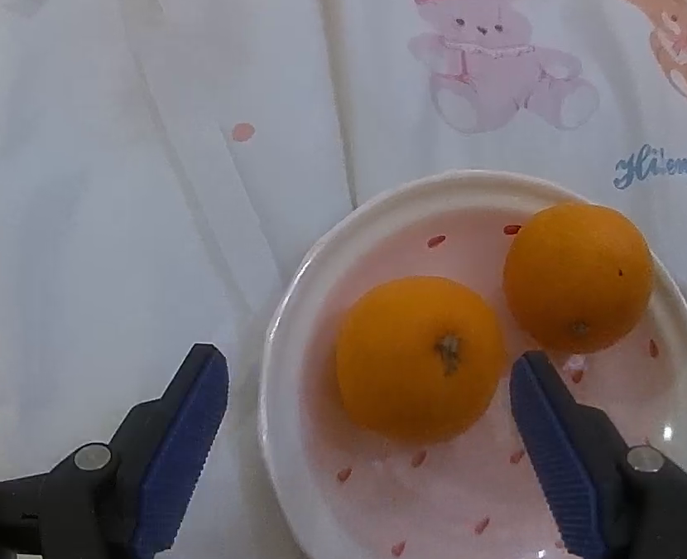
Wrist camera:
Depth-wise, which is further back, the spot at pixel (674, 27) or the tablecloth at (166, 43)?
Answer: My answer is the spot at pixel (674, 27).
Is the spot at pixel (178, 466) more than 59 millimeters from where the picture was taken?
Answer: yes
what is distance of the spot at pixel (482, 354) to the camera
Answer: Roughly 16.5 centimeters from the viewpoint.
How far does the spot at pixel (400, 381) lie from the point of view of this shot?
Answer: Approximately 16.0 centimeters.
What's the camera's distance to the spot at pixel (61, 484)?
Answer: Maybe 7.2 centimeters.
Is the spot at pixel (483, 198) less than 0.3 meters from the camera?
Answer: yes
